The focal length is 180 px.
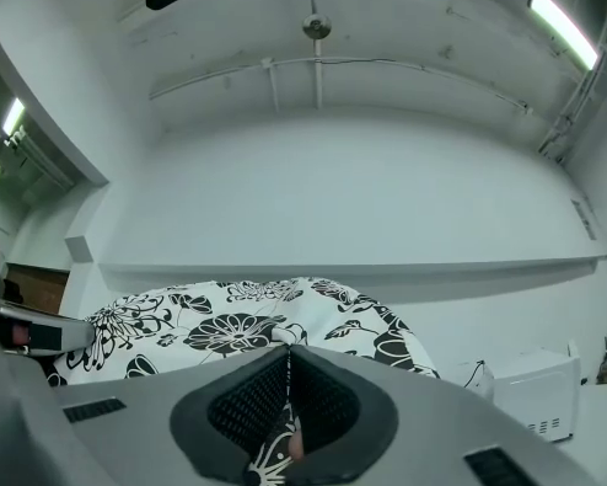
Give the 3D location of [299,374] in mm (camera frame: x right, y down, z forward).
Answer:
(-2, 72, 88)

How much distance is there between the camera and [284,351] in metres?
0.093

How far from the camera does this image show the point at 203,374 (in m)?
0.062

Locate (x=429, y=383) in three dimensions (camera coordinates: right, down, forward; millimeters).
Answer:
(52, 56, 56)

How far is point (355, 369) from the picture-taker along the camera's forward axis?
7.3 centimetres

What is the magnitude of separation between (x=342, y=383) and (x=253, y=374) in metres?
0.038

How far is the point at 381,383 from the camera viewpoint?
6.1 cm

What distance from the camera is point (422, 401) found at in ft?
0.150

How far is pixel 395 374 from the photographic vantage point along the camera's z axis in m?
0.067

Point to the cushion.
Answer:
(231, 319)

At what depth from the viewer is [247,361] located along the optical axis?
79 mm

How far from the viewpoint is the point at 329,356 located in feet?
0.287
